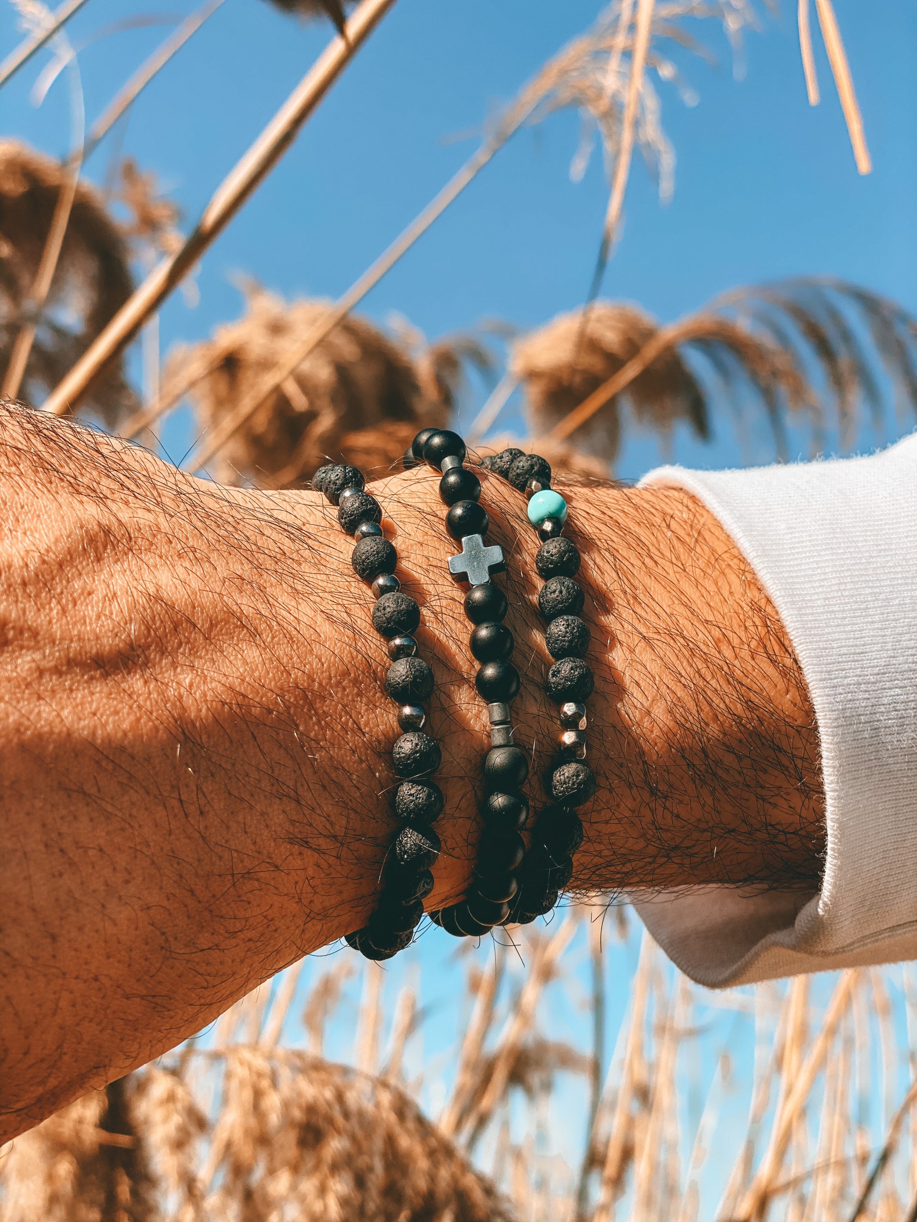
physical length of the stack of bracelets at (497, 682) ... 7 centimeters
object length the beaded bracelet at (490, 686) ... 7 centimeters
